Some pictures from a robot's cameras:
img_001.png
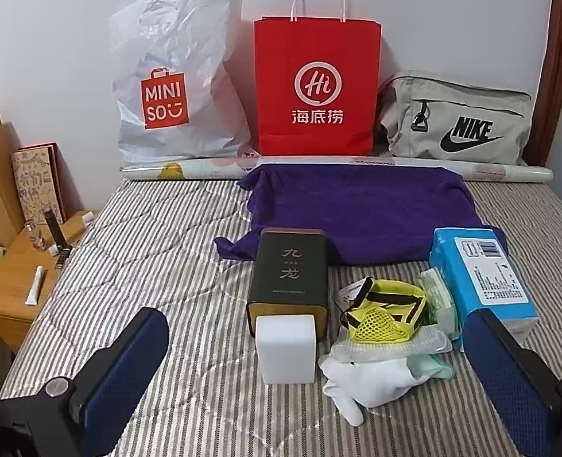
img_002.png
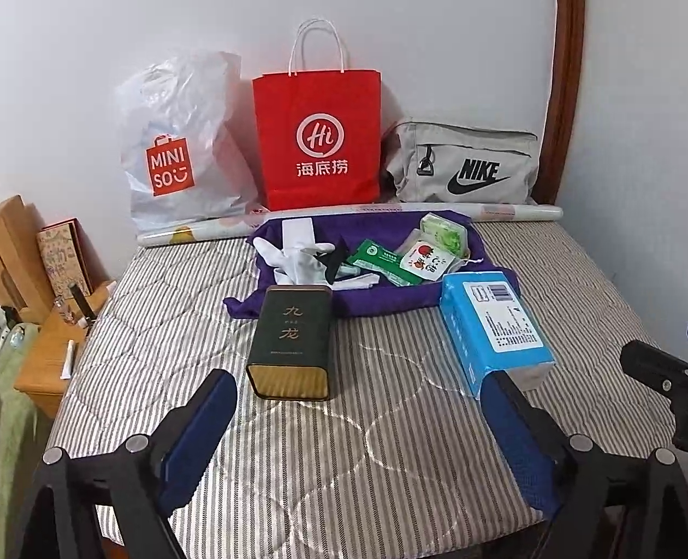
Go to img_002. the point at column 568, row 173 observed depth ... 71.3 cm
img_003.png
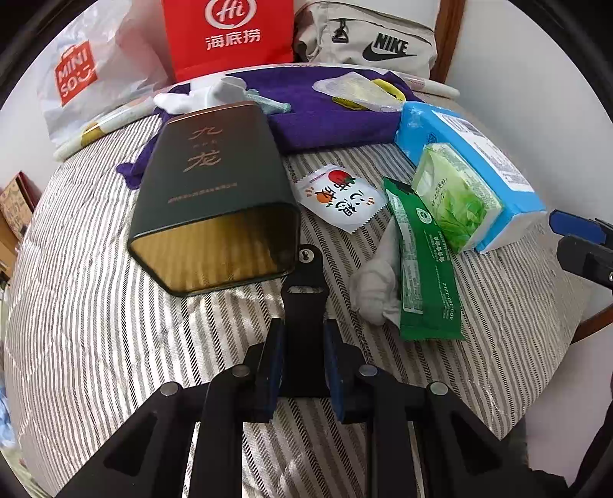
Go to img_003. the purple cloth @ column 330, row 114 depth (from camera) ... 17.9 cm
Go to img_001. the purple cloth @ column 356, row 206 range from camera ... 55.4 cm
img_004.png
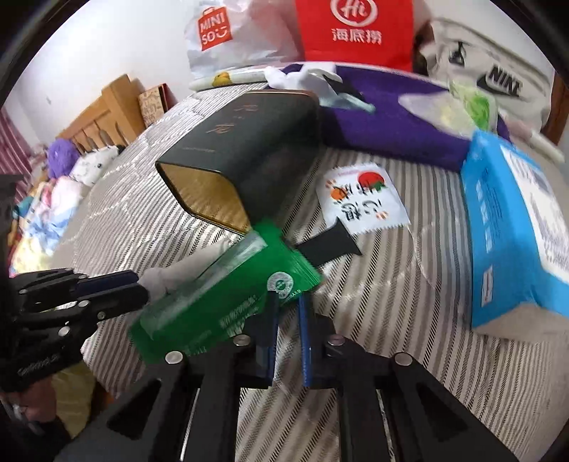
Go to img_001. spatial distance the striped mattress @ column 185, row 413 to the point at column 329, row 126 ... 54.4 cm
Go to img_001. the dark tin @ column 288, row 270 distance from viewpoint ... 36.4 cm
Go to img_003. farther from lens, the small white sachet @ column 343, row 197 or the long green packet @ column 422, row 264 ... The small white sachet
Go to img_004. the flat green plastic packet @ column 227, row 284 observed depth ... 12.6 cm
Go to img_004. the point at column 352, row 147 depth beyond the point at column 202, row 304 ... 7.1 cm
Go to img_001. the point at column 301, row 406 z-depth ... 30.8 cm
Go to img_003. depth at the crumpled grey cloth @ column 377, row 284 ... 12.4 cm
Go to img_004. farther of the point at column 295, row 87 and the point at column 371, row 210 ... The point at column 295, row 87
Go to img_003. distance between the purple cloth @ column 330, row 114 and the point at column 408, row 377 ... 21.3 cm
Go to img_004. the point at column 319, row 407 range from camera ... 9.3 cm
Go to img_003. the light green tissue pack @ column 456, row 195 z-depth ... 13.4 cm
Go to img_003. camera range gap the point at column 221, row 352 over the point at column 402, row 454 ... 7.7 cm
